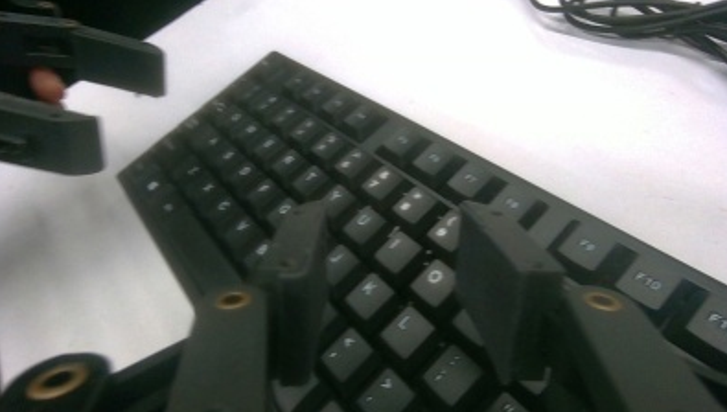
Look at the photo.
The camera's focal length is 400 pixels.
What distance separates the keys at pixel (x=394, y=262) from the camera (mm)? roughly 147 mm
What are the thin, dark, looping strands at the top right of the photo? They are a bundle of black cables.
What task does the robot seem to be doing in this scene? It seems to be reaching toward a keyboard, perhaps to press a key or pick it up.
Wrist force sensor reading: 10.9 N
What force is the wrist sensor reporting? 10.9 N
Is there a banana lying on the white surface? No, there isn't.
